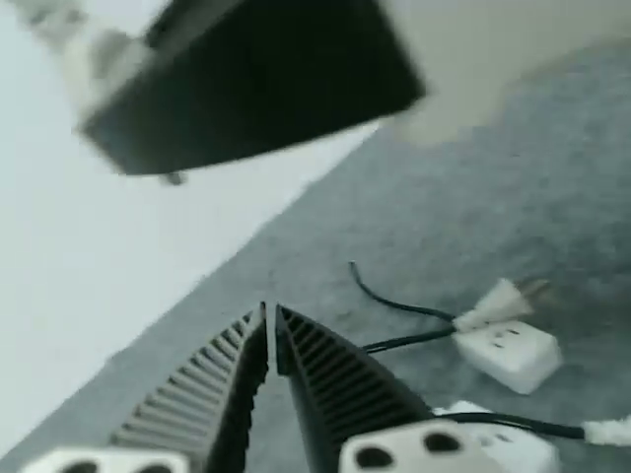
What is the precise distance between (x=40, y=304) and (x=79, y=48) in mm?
416

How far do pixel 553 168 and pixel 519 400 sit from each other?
235mm

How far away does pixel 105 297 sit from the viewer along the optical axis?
0.46 metres

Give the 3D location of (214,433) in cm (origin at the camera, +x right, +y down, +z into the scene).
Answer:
(-1.7, 3.3, 7.5)

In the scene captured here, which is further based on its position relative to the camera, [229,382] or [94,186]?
[94,186]

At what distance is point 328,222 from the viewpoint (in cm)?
50.3

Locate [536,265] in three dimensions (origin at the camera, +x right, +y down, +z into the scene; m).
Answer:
(0.150, 0.018, 0.300)

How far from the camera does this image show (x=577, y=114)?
0.44 meters

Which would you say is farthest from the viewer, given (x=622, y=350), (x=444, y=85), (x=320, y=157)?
(x=320, y=157)

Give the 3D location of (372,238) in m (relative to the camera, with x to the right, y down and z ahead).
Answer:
(0.056, 0.000, 0.428)

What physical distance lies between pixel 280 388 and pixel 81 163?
11.69 inches

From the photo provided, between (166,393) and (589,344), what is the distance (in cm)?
23.2

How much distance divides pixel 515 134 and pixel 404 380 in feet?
1.04

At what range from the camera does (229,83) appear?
0.05 metres

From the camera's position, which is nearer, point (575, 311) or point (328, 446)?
point (328, 446)

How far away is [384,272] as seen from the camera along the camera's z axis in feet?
1.23

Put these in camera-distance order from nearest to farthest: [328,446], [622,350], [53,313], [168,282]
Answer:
[328,446] < [622,350] < [53,313] < [168,282]

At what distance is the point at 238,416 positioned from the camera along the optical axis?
87 millimetres

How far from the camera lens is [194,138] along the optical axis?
6.2cm

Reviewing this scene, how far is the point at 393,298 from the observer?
340 mm

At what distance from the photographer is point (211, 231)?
1.745 feet

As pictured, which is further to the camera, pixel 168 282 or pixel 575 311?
pixel 168 282

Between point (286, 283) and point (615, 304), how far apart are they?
0.885 ft
